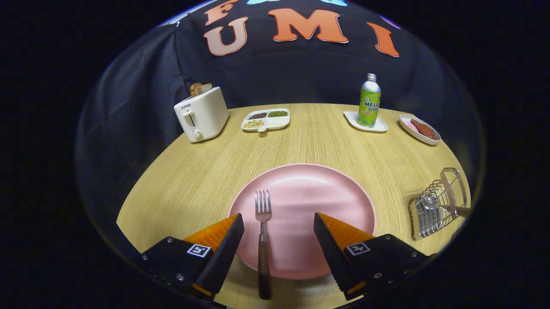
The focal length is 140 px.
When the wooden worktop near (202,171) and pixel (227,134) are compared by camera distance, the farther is pixel (227,134).
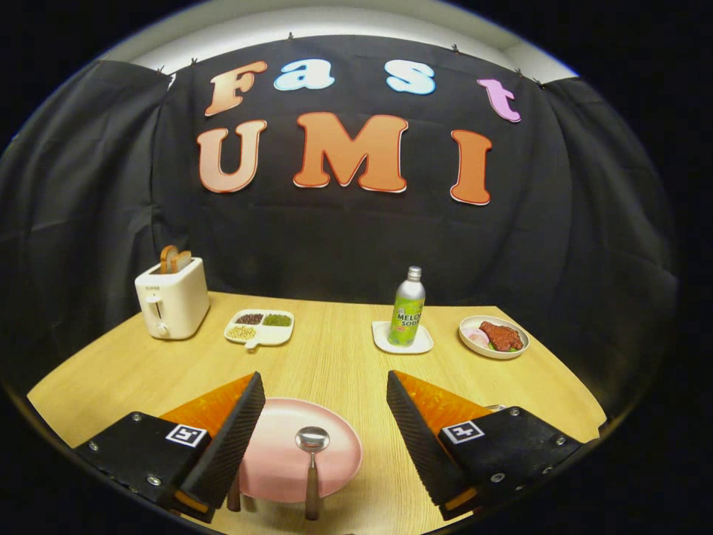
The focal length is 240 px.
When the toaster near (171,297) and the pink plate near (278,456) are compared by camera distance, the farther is the toaster.
